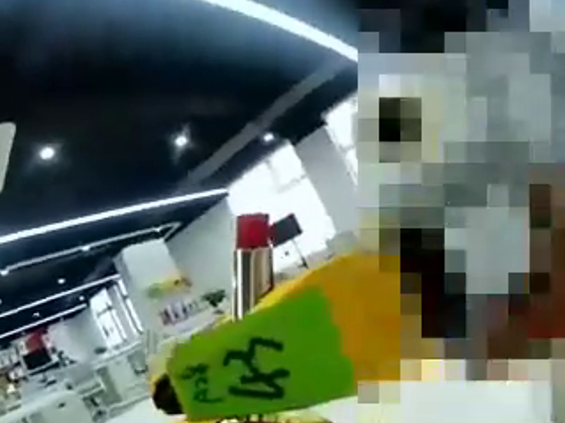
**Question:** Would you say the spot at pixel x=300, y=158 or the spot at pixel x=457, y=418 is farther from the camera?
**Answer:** the spot at pixel x=300, y=158

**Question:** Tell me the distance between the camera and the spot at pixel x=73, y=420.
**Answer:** 2.81 meters

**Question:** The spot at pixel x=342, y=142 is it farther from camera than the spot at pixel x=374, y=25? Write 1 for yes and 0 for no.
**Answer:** 1

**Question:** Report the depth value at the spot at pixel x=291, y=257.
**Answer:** 6.55 meters

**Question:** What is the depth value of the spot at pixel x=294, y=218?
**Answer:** 6.26 meters

